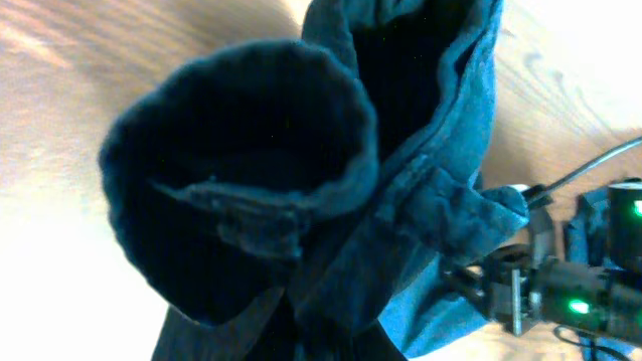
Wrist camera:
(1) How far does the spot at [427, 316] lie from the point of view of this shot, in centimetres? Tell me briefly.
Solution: The spot at [427, 316] is at a depth of 35.6 centimetres.
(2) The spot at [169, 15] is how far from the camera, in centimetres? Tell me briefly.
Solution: The spot at [169, 15] appears at a camera distance of 26.2 centimetres.
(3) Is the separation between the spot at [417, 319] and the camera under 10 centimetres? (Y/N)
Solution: N.
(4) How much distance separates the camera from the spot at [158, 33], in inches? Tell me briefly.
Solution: The range from the camera to the spot at [158, 33] is 10.1 inches.
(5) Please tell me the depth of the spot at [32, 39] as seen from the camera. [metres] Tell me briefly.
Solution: The distance from the camera to the spot at [32, 39] is 0.220 metres.
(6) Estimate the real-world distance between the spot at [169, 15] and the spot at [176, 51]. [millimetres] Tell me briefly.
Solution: The spot at [176, 51] lies at a distance from the spot at [169, 15] of about 30 millimetres.
